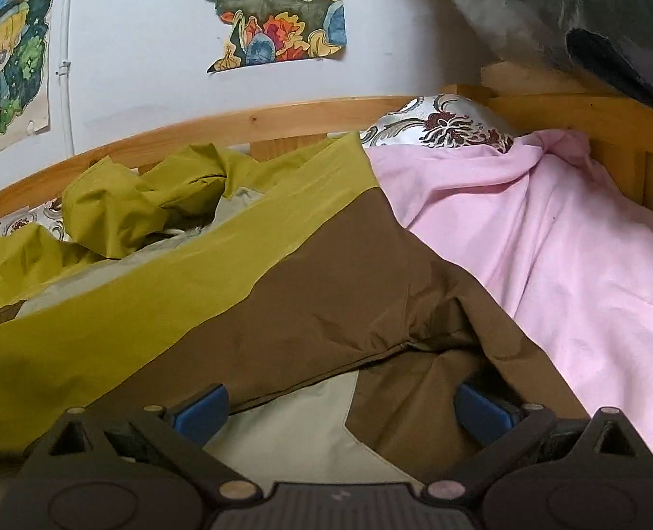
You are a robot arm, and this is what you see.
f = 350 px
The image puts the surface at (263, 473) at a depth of 12.1 cm.
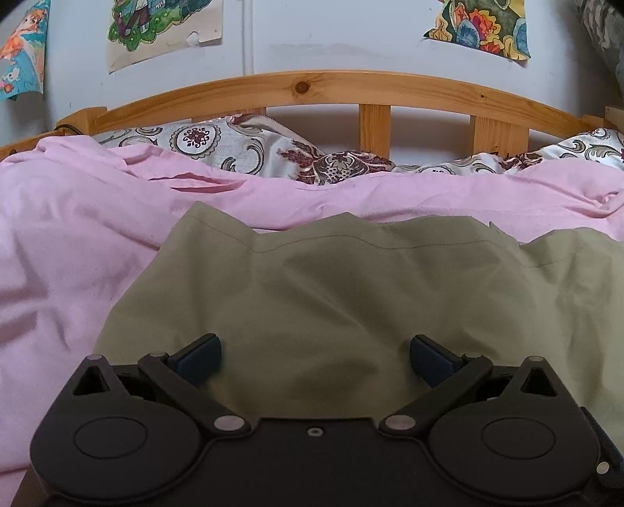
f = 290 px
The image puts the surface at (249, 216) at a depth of 27.6 cm.
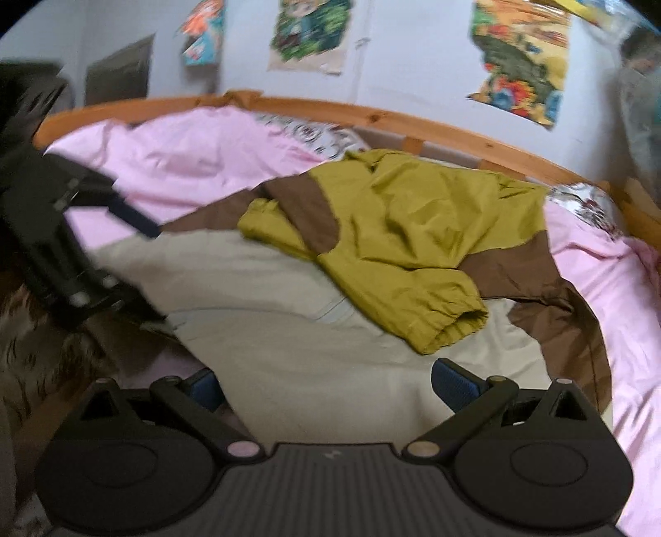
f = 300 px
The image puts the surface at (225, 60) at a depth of 80.7 cm.
